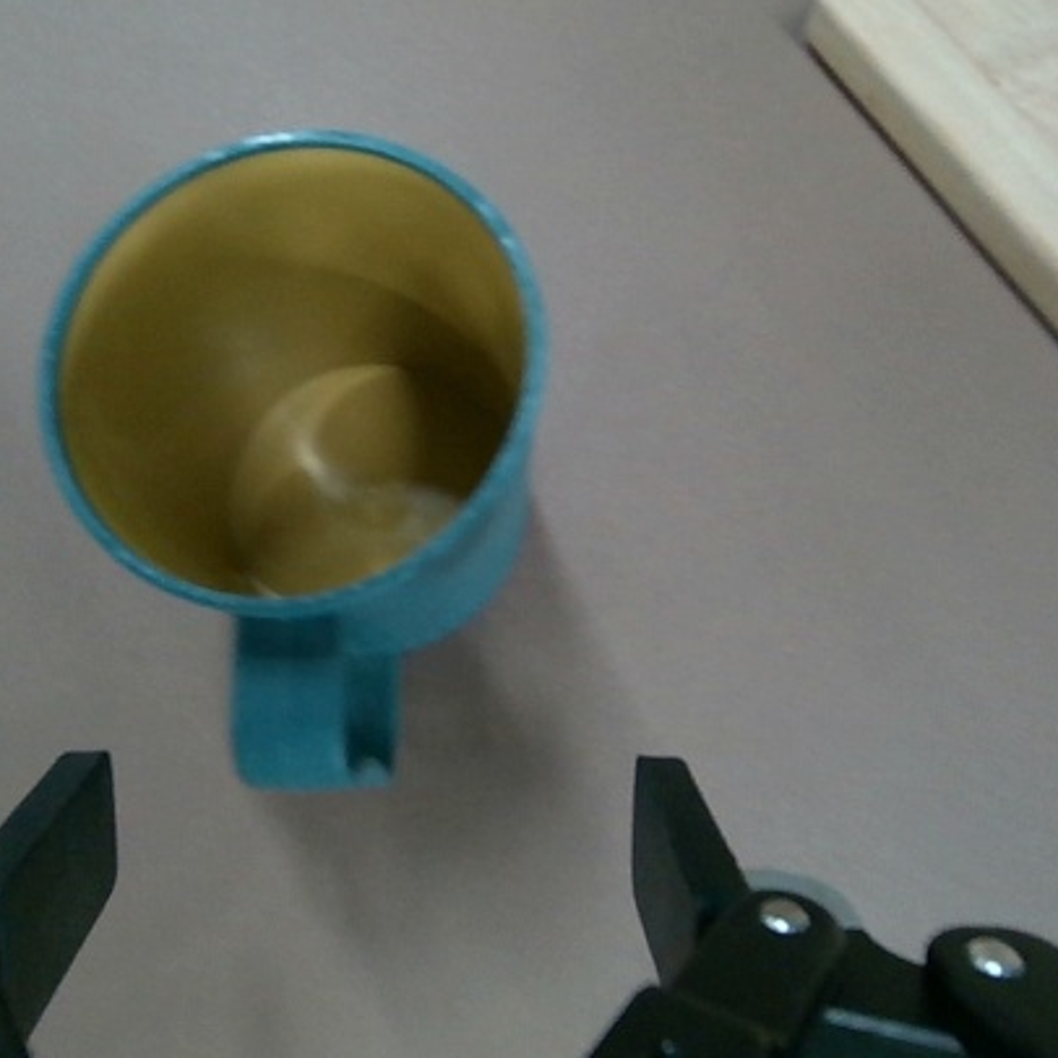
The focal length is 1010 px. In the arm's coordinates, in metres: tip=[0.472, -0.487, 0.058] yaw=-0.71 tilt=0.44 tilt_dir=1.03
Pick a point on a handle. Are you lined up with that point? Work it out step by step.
Handle: pixel (314, 707)
Where the gripper would land: (417, 820)
Offset right in the image ≈ -0.006 m
Offset up in the image ≈ 0.018 m
Image right, in the arm's axes = (cos(yaw), sin(yaw)) = (cos(-0.71), sin(-0.71)) = (0.758, -0.652)
Image up, in the arm's axes = (-sin(yaw), cos(yaw)) = (0.652, 0.758)
Move = offset right × image right + offset up × image up = -0.006 × (0.758, -0.652) + 0.018 × (0.652, 0.758) = (0.007, 0.018) m
New position = tip + move = (0.472, -0.487) + (0.007, 0.018) = (0.479, -0.469) m
Length of the move = √(0.007² + 0.018²) = 0.019 m
Lined up (within 0.02 m)? 0.019 < 0.02, so yes
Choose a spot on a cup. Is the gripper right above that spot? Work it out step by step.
Cup: pixel (290, 373)
Where the gripper would land: (417, 820)
Offset right in the image ≈ -0.029 m
Offset up in the image ≈ 0.106 m
Image right, in the arm's axes = (cos(yaw), sin(yaw)) = (cos(-0.71), sin(-0.71)) = (0.758, -0.652)
Image up, in the arm's axes = (-sin(yaw), cos(yaw)) = (0.652, 0.758)
Move = offset right × image right + offset up × image up = -0.029 × (0.758, -0.652) + 0.106 × (0.652, 0.758) = (0.047, 0.099) m
New position = tip + move = (0.472, -0.487) + (0.047, 0.099) = (0.519, -0.388) m
Length of the move = √(0.047² + 0.099²) = 0.110 m
Lined up (within 0.02 m)? 0.110 ≥ 0.02, so no
